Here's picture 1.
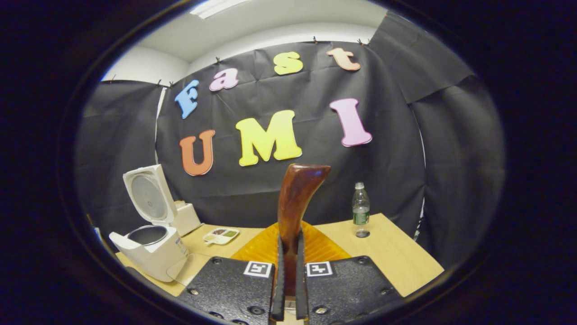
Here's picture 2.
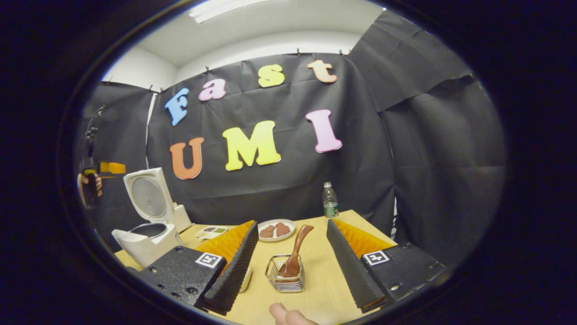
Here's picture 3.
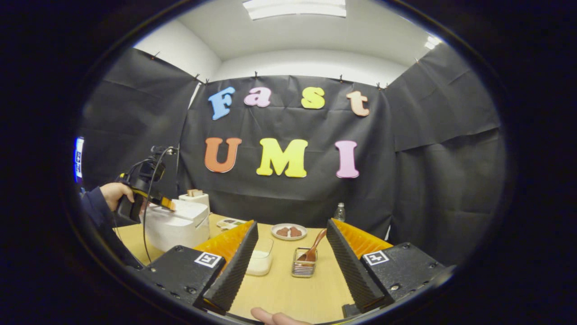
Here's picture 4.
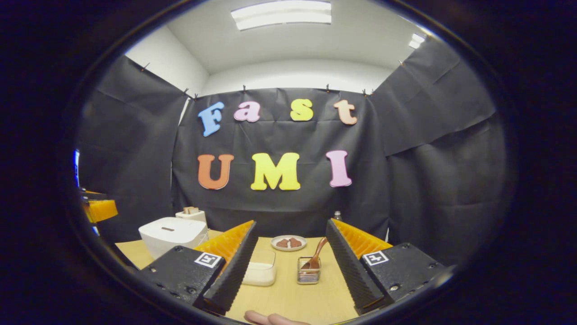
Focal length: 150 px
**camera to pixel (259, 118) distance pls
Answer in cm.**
115.6cm

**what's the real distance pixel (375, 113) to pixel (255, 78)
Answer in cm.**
163.1cm

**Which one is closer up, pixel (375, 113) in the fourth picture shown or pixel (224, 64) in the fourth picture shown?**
pixel (375, 113) in the fourth picture shown

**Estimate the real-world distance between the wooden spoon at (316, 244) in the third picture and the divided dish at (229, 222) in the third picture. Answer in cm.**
58.8cm

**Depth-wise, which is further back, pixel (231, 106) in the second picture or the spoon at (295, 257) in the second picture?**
pixel (231, 106) in the second picture

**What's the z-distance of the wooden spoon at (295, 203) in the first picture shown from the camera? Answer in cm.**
9.5cm

